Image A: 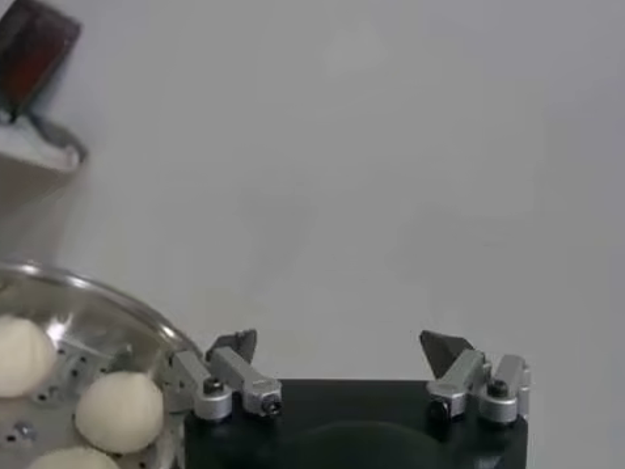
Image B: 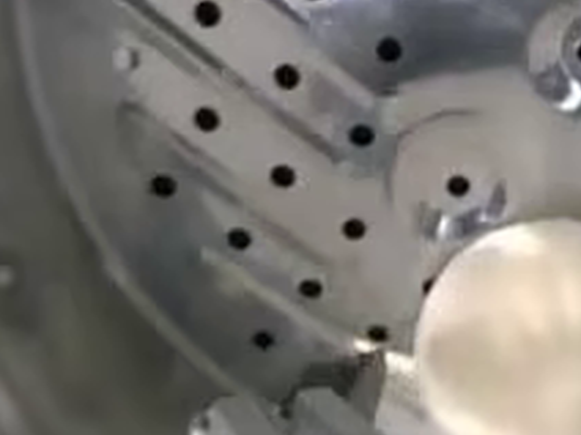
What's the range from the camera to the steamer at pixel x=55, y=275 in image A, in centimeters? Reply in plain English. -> Around 43.7 cm.
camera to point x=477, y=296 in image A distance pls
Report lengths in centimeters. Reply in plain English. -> Depth: 41.5 cm.
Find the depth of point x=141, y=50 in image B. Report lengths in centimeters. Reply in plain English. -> 24.0 cm or so.
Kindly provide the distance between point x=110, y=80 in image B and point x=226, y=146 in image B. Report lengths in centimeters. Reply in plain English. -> Close to 3.3 cm.
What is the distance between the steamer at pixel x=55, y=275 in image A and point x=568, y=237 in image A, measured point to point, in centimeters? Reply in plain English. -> Somewhere around 49.6 cm.
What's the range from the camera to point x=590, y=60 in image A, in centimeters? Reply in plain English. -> Depth: 39.8 cm.
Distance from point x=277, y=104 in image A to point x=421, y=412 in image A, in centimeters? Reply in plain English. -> Roughly 53.1 cm.
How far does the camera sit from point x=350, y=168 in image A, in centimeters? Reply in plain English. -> I'd estimate 52.4 cm.
